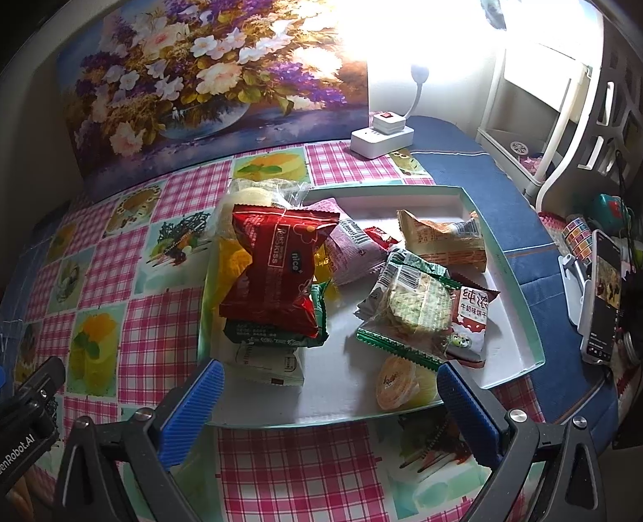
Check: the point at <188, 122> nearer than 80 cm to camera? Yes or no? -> yes
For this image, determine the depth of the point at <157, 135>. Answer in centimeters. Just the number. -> 35.3
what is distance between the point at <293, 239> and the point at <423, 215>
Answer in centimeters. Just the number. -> 20.4
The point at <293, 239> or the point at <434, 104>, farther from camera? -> point at <434, 104>
